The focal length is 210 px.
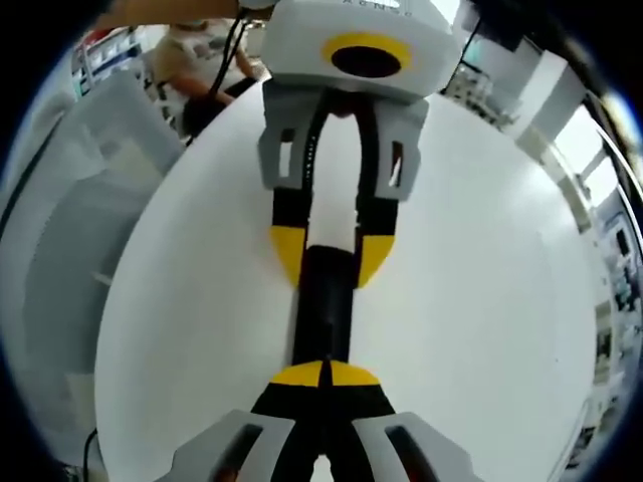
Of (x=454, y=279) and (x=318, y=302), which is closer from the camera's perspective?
(x=318, y=302)

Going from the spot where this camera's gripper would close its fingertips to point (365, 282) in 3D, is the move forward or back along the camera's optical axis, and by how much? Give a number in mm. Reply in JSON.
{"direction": "forward", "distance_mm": 27}

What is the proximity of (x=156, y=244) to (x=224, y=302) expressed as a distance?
96 mm

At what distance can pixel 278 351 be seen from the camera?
0.140m

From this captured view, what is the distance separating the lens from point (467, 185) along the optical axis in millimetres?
245

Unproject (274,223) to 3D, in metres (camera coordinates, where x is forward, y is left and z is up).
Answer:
(0.125, 0.029, 0.021)

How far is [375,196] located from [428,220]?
0.384 feet

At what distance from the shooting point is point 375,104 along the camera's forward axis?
0.296 ft

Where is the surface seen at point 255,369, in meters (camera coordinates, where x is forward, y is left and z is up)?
(0.132, 0.048, -0.080)

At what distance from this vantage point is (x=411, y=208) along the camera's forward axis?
20.6 centimetres

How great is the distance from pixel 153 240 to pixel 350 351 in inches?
8.02

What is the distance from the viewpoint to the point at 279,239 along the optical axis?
131 millimetres

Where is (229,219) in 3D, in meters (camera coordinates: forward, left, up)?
(0.175, 0.083, 0.034)

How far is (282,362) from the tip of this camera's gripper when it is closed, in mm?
46

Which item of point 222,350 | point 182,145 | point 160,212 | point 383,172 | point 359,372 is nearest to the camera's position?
point 359,372

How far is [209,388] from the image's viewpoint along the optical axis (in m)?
0.120

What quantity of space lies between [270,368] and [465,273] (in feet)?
0.664

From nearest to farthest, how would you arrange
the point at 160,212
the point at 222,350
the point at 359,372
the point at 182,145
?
the point at 359,372, the point at 222,350, the point at 160,212, the point at 182,145

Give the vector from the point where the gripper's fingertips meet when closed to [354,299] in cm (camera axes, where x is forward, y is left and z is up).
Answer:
(3.4, -1.3, 2.2)

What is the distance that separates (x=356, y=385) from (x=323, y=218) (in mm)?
141

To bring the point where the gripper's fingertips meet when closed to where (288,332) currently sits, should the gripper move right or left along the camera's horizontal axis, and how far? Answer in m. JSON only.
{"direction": "left", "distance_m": 0.036}

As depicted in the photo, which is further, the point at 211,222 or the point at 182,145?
the point at 182,145

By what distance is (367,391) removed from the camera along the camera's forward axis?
7.2cm

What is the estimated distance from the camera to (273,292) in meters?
0.156

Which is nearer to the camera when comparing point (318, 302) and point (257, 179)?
point (318, 302)

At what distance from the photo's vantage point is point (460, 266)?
0.188 m

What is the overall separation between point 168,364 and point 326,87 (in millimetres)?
216
